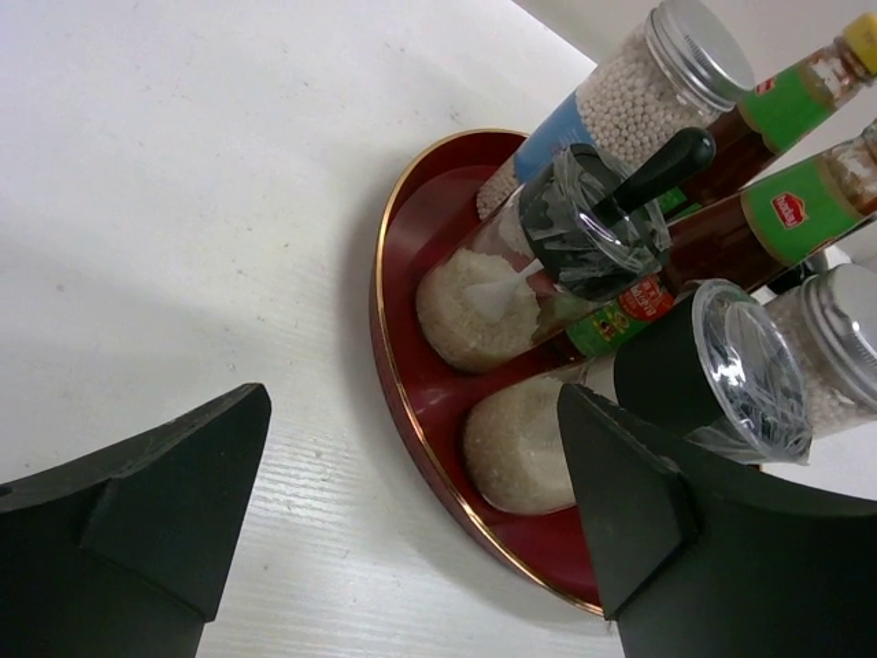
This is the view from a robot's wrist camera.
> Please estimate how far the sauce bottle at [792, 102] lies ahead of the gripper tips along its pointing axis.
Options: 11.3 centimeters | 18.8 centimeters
18.8 centimeters
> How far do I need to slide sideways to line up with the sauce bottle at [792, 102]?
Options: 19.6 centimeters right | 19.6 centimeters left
19.6 centimeters right
